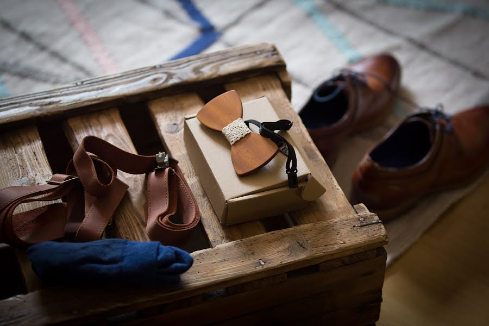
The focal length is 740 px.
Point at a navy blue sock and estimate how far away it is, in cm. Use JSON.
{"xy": [108, 261], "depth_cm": 83.9}
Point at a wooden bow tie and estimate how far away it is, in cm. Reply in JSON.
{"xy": [237, 133], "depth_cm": 92.2}
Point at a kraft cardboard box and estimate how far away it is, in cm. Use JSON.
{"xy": [254, 185], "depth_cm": 89.3}
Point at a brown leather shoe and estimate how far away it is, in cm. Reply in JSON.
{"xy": [351, 101], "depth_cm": 123.0}
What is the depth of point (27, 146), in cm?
100.5
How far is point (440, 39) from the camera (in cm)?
147.0
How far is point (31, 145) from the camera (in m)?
1.006
